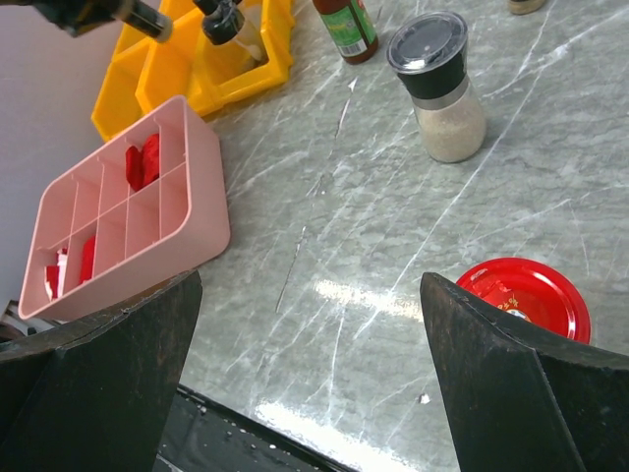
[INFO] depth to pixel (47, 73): 27.0 in
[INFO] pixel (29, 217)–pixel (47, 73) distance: 10.3 in
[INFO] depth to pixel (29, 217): 27.1 in
